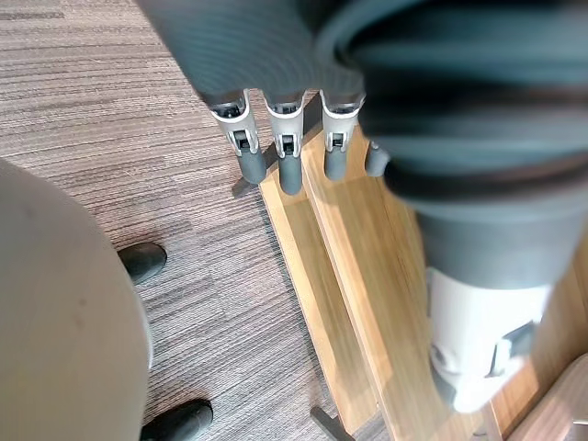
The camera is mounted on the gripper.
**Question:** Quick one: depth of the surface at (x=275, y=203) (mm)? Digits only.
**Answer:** 511

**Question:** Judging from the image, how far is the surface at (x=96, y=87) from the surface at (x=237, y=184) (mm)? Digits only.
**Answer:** 283

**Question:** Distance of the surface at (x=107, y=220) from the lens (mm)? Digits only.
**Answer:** 465

